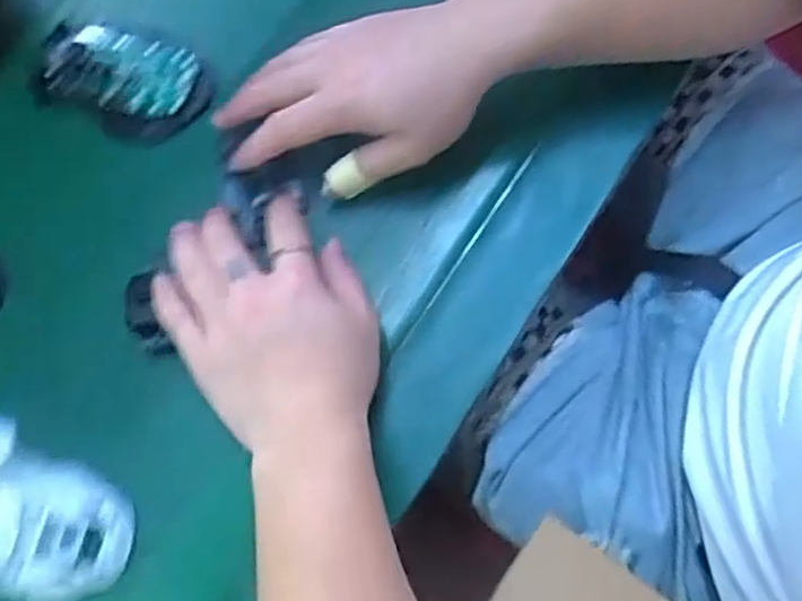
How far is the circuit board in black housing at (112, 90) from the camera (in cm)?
53.2
